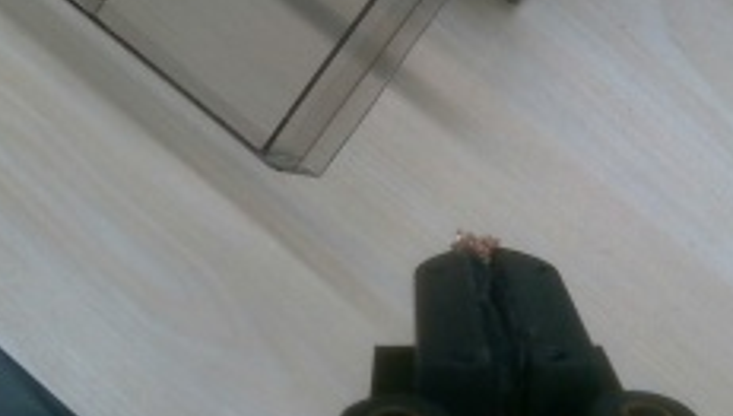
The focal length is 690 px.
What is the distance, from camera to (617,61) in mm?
238

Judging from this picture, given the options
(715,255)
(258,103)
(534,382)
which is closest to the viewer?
(534,382)

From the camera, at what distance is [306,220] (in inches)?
9.96

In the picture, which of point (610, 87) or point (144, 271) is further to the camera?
point (144, 271)

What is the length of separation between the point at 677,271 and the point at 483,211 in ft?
0.230

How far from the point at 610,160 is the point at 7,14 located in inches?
9.07

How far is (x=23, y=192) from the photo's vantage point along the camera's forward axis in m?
0.272

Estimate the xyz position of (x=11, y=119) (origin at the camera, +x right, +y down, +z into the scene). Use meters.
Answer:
(-0.134, -0.033, 0.274)

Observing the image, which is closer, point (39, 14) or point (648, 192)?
point (648, 192)

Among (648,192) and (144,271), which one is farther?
(144,271)

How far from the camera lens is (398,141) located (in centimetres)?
24.9

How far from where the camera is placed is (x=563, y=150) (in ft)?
0.784

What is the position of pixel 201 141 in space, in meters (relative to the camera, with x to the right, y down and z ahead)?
(-0.060, -0.024, 0.261)

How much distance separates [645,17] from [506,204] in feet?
0.263

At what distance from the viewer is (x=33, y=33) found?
0.274 meters

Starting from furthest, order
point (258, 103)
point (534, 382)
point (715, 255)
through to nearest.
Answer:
point (258, 103) → point (715, 255) → point (534, 382)

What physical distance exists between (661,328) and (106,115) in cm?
21.6

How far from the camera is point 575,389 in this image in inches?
2.98

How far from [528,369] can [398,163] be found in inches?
6.86

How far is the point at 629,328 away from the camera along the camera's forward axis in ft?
0.761

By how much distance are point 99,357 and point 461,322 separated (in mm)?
213

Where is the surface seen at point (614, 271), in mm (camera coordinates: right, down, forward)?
(87, 22, 234)

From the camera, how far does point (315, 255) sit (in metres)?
0.252
